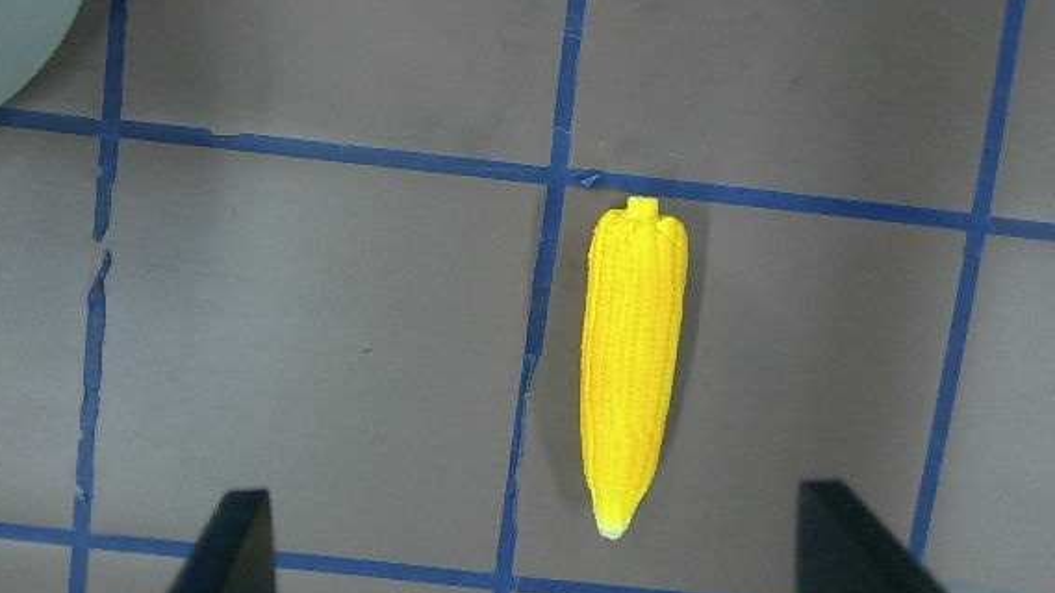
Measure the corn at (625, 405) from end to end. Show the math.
True size ~ 18.6 cm
Endpoints: (614, 538), (644, 199)
Apparent size = sqrt((644 - 614)**2 + (538 - 199)**2) = 340 px
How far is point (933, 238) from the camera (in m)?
0.475
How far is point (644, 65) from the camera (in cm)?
46.2
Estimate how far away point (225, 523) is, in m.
0.132
